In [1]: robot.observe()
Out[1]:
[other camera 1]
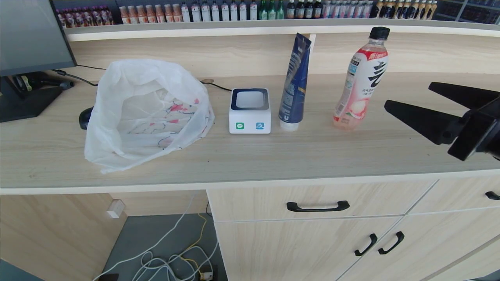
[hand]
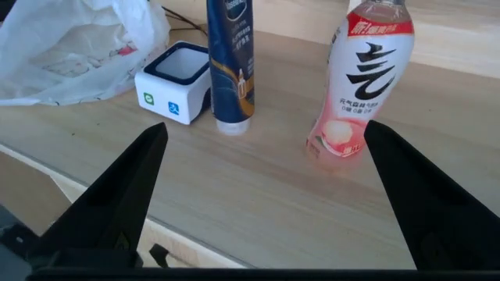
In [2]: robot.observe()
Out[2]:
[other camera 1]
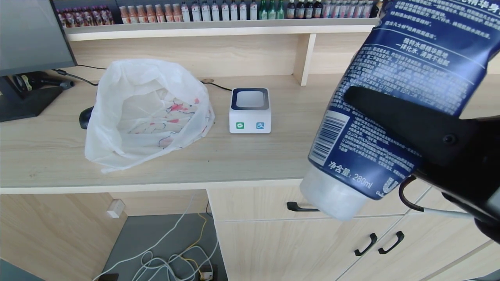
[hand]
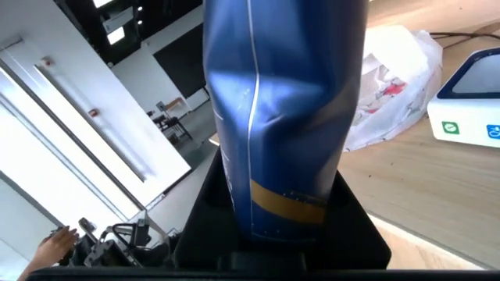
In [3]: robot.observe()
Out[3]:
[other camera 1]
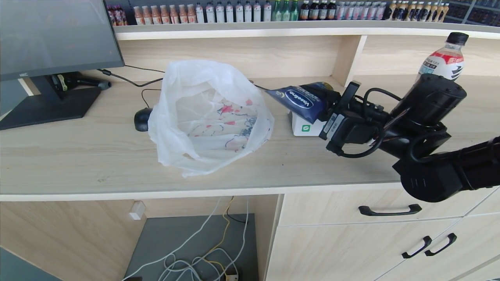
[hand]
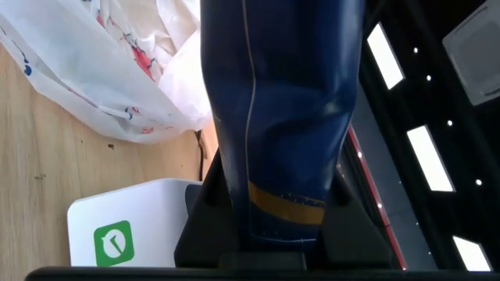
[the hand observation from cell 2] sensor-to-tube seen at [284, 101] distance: 1.9 in
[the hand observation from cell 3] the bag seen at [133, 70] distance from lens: 7.0 in
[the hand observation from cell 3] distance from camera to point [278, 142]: 2.1 in
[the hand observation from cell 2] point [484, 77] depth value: 11.5 in
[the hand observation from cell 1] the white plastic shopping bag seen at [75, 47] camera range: 21.4 in
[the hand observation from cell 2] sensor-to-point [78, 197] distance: 119.0 in
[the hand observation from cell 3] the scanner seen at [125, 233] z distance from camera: 4.8 in
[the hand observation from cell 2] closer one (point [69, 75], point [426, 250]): Point [426, 250]
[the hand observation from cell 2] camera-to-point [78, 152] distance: 119.6 in
